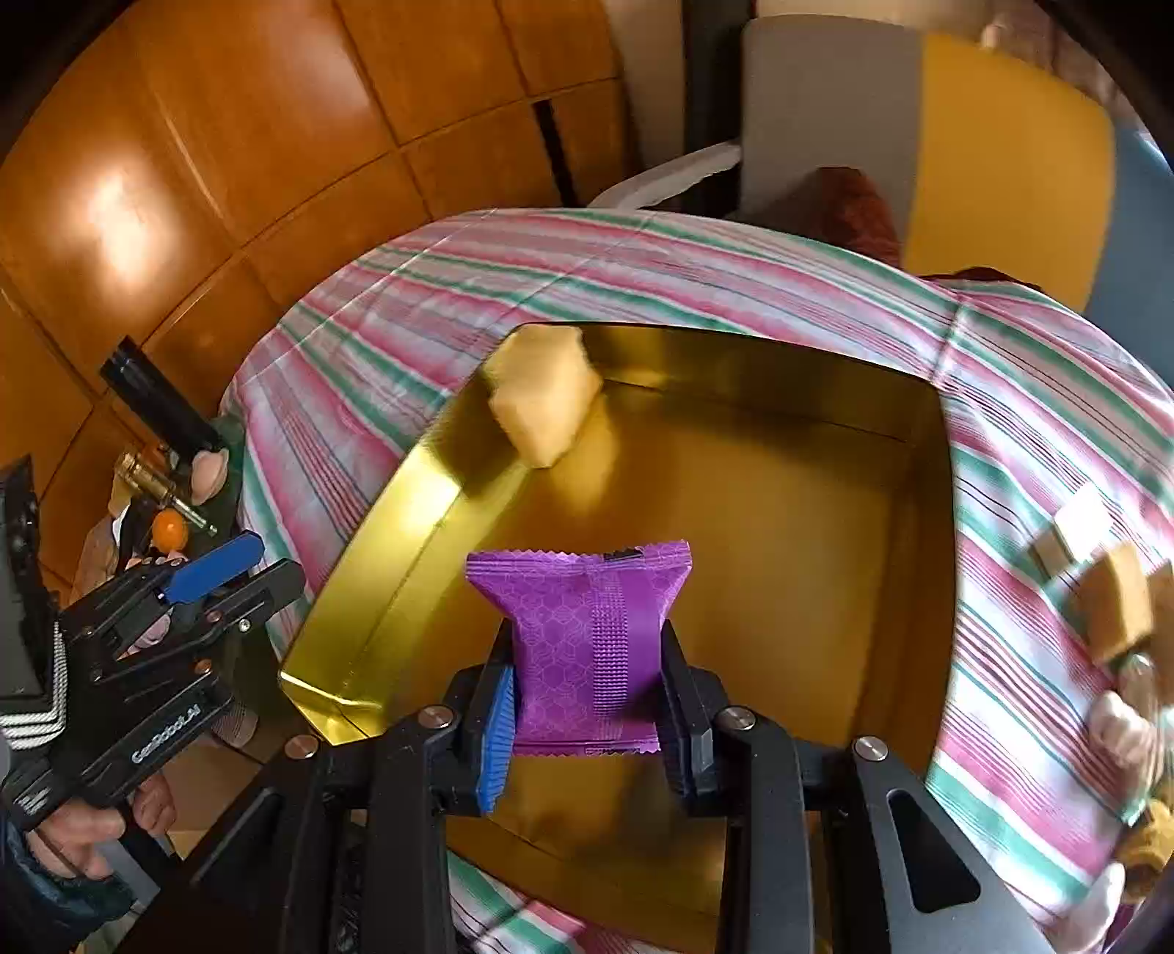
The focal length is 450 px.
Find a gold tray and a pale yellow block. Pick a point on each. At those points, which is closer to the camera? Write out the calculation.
Gold tray: pixel (947, 558), depth ≈ 14.2 cm
Pale yellow block: pixel (544, 401), depth ≈ 23.7 cm
Compare the depths: 14.2 < 23.7
Closer to the camera: gold tray
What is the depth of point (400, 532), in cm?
24.8
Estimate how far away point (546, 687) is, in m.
0.092
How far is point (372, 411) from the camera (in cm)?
37.5
